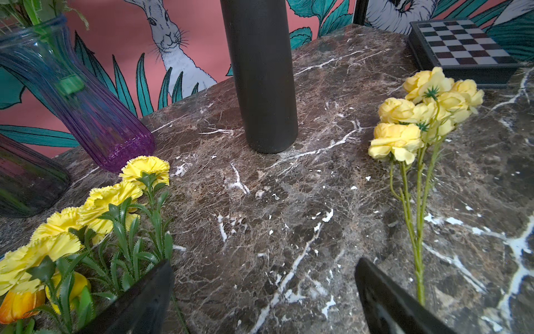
Q: From the wrist cam's point of view, where is the black cylinder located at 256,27 relative to the gripper's aim, horizontally and vertically (centimetres)?
A: 0.6 left; 11.9 up
Q: How far must the arm move sideways so the gripper is aligned with the yellow flower located at 397,138 (centimetres)?
A: 18.0 right
Q: how much further does the gripper need to advance to be level with the yellow flower located at 397,138
I need it in centimetres. Leave out the unit.
A: 17.2
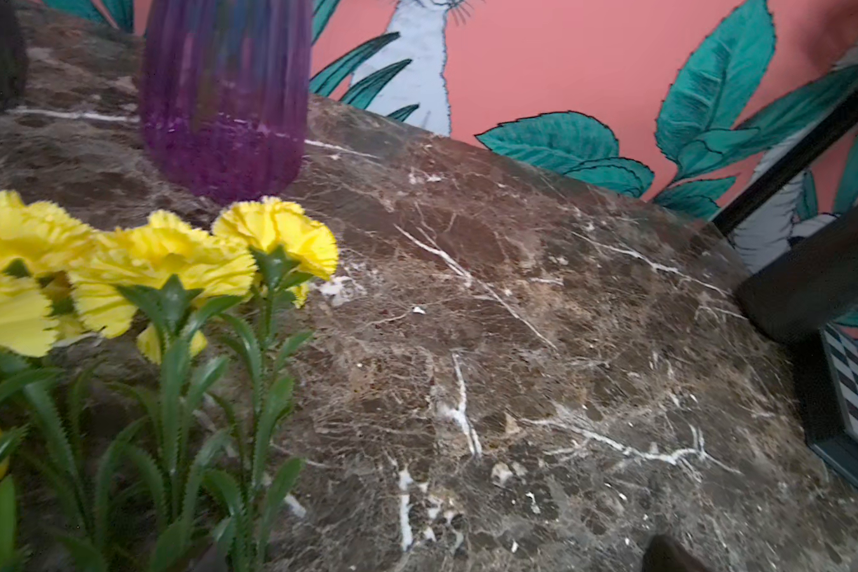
Q: From the wrist cam's point of view, where is the yellow carnation located at 150,252 relative to the gripper's aim, horizontally and vertically (centimetres)?
A: 12.2 left; 2.7 up
Q: How far must the arm move sideways so the gripper is aligned with the purple vase located at 227,37 (centimetres)?
A: 11.2 left
Q: how much further does the gripper need to advance to be level with the purple vase located at 227,37
I need it in centimetres. Leave out the unit.
A: 21.3
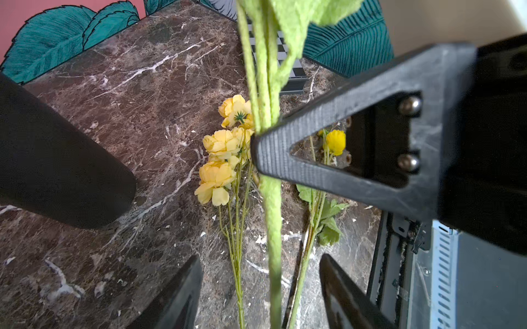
Q: How far must the arm move sideways so the gripper is aligned with the yellow flower located at 220,144 (centimetres)?
A: 5.9 left
Q: how much further does the gripper need to advance to be level with the yellow flower located at 220,144
I need it in centimetres. Leave out the unit.
A: 20.4
